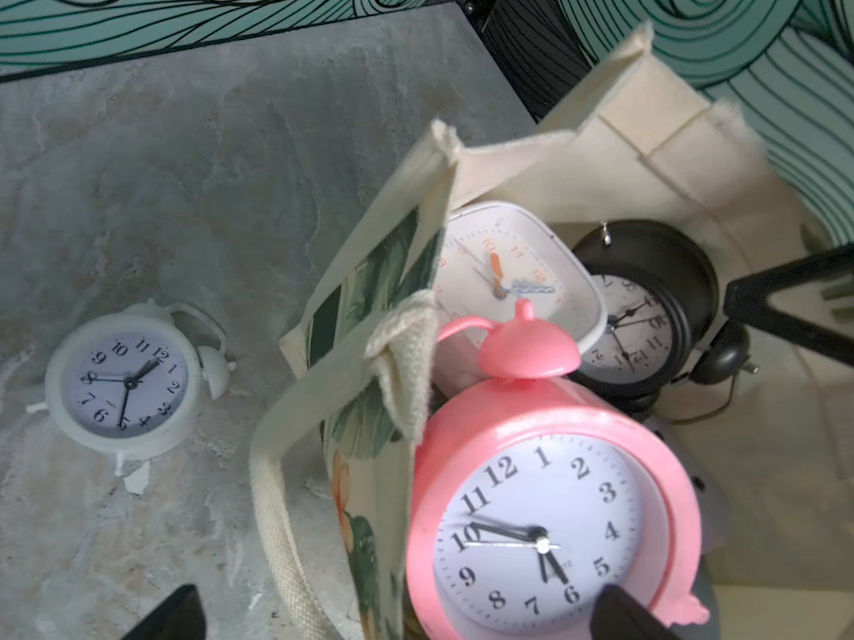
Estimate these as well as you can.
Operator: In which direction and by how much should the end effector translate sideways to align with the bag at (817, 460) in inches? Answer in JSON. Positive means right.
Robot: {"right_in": 8.0}
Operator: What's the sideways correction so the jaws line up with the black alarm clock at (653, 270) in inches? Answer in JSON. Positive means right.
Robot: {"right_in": 5.1}
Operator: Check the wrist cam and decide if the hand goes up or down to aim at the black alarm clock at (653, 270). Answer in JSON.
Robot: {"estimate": "up"}
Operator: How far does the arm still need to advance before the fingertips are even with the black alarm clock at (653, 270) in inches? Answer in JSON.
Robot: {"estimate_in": 5.9}
